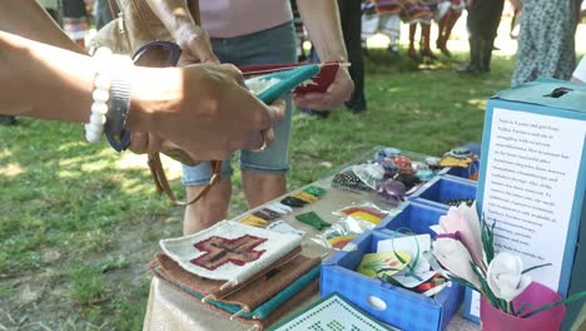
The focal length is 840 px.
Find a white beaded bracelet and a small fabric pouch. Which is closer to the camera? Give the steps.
White beaded bracelet: pixel (99, 97), depth ≈ 63.4 cm
Small fabric pouch: pixel (281, 82), depth ≈ 81.3 cm
Depths: 63.4 < 81.3
Closer to the camera: white beaded bracelet
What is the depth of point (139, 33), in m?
0.937
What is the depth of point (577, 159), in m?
0.633
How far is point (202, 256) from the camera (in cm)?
76.9
